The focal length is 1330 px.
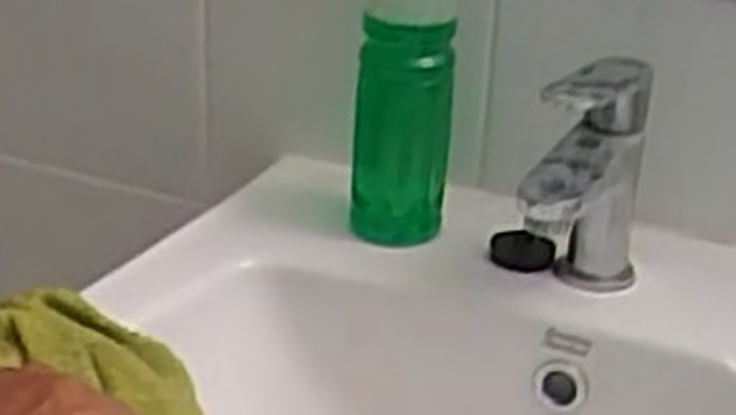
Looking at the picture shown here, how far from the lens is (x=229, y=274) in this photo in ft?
2.510

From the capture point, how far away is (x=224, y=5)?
971 millimetres

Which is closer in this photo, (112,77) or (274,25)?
(274,25)

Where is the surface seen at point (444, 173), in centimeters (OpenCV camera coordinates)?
(4.6, -2.1, 80.5)

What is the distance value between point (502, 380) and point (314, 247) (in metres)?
0.140

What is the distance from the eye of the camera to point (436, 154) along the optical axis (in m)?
0.792

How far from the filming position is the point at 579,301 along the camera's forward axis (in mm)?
767

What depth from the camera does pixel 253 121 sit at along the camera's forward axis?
113.7 centimetres

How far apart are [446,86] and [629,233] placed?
139 mm

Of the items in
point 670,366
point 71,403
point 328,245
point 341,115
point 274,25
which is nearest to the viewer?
point 71,403

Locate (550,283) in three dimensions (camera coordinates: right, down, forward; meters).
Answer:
(0.106, 0.044, 0.774)

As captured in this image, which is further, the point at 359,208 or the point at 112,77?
the point at 112,77

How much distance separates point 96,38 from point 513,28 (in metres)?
0.406

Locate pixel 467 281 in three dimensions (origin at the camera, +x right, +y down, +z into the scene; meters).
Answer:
(0.059, 0.044, 0.785)

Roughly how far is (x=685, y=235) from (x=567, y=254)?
0.270 ft

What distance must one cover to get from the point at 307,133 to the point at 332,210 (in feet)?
1.032

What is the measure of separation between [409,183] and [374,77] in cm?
7.0

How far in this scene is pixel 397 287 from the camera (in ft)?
2.579

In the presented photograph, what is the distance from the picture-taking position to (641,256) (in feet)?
2.686

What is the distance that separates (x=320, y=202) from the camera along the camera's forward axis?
2.786ft

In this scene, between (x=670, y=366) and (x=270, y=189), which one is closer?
(x=670, y=366)

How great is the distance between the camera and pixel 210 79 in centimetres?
109.0

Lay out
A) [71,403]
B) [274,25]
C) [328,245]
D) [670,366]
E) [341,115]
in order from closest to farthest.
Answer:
[71,403] → [670,366] → [328,245] → [274,25] → [341,115]
